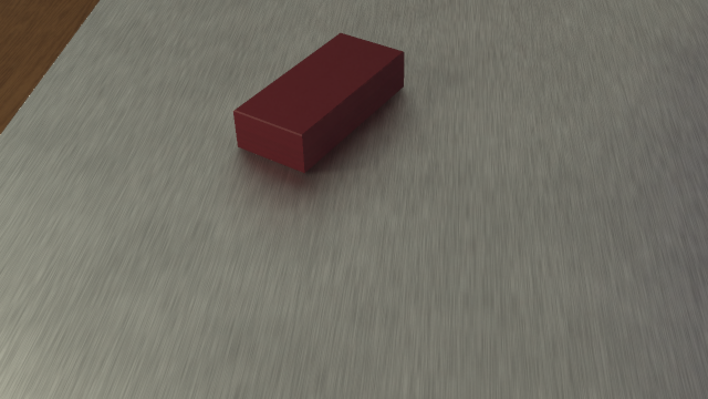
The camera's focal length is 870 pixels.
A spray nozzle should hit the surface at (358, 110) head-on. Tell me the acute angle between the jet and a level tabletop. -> 0 deg
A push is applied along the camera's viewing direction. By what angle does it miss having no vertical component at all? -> 39 deg
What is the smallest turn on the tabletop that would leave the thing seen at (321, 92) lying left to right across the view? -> 57 deg
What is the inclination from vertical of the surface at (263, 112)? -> 90 deg
